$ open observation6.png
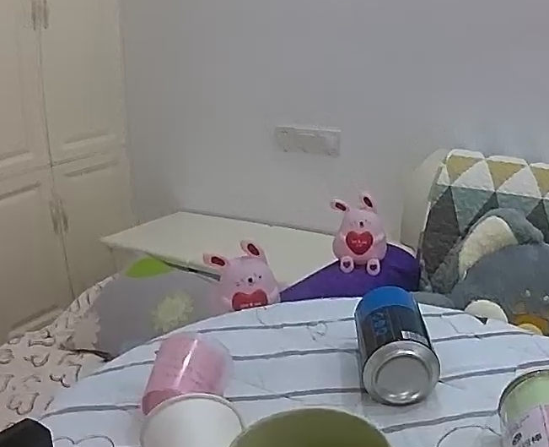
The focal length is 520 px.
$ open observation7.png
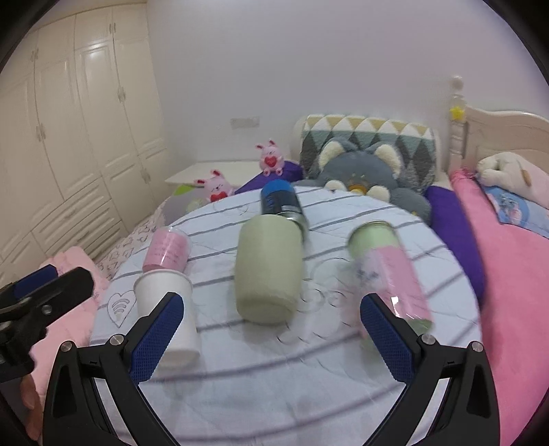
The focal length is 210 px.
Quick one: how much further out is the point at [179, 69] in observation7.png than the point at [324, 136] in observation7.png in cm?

roughly 29.5 centimeters

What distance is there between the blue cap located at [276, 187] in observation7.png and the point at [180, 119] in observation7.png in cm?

roughly 175.3 centimeters

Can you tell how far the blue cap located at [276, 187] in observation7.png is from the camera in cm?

roughly 33.3 centimeters

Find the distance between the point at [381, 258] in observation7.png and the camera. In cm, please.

roughly 17.8 centimeters

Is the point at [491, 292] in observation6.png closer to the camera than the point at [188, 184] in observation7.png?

yes

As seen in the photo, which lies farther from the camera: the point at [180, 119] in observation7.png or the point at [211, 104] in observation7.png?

the point at [180, 119] in observation7.png

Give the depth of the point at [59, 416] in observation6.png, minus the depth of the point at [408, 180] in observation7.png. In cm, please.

-32.6 centimeters

